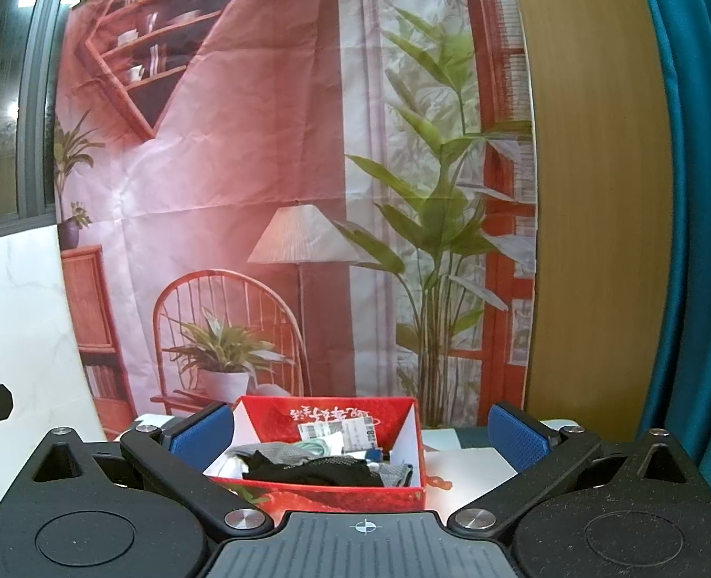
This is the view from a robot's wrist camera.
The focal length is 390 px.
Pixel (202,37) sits 29.2 inches from the camera.
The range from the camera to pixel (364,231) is 32.0 inches.
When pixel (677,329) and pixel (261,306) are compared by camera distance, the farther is pixel (261,306).
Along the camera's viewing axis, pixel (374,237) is 32.0 inches out.
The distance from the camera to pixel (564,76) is 24.9 inches.
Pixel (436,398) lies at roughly 34.2 inches from the camera.
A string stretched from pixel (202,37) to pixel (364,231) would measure 24.4 inches.
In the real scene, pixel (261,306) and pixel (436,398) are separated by 18.0 inches, point to point.
